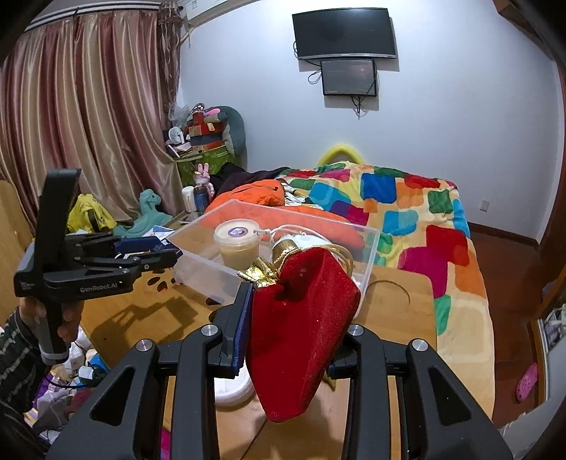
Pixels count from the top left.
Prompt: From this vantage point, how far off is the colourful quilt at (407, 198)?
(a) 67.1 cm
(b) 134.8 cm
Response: (a) 67.1 cm

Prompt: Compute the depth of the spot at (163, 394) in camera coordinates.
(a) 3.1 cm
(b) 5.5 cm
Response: (b) 5.5 cm

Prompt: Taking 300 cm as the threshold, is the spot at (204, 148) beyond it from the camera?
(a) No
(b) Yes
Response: (a) No

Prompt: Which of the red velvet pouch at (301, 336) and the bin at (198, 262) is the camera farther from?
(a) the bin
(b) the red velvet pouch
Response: (a) the bin

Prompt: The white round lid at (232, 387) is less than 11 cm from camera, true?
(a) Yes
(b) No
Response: (b) No

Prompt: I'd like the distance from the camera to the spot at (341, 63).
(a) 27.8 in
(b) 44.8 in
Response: (b) 44.8 in

